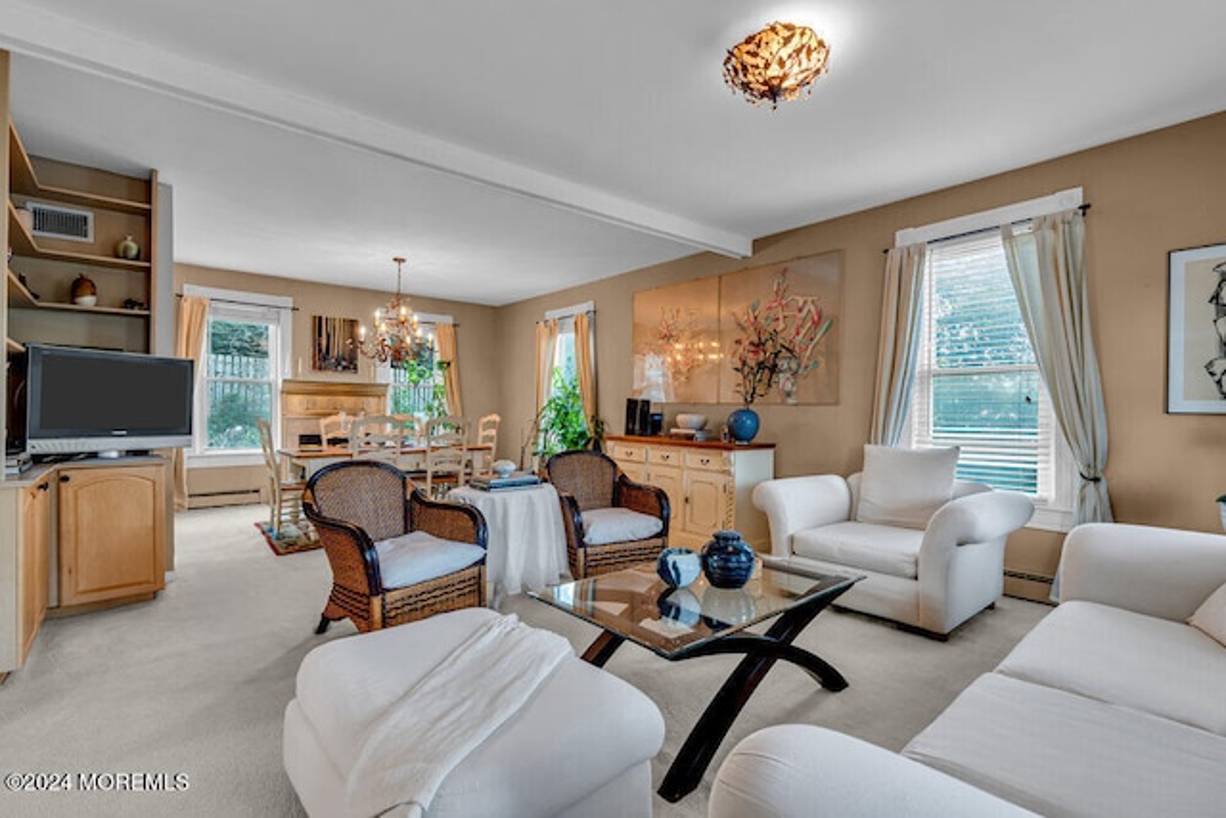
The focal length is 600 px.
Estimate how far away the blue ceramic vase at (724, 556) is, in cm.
226.0
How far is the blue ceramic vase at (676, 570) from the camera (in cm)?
226.0
